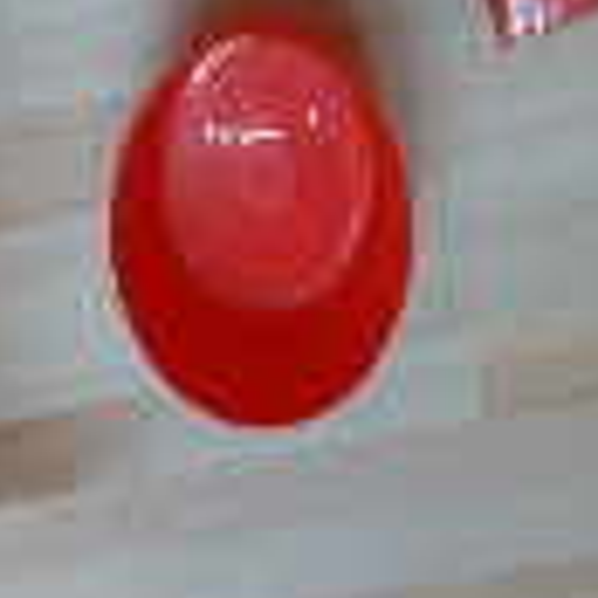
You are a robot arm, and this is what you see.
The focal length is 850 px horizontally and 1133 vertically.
From where this photo was taken, how far away is point x=65, y=305? Tell me briefly.
Roughly 37.7 centimeters.
Estimate how far from the lens point x=333, y=250 is. Tell me briefly.
It's roughly 35.7 centimeters from the lens.
I'd like to know the distance between point x=189, y=518 and point x=429, y=58. Tell me briefly.
Around 20.8 centimeters.
Distance of point x=553, y=580 from the lens? Tell me briefly.
Depth: 44.0 centimeters.
Point x=477, y=450 is how far from the camera? Tell me briefly.
Approximately 40.8 centimeters.
What is the true 3D distance from point x=333, y=250 to point x=65, y=305? Tell me briefly.
I get 12.1 centimeters.
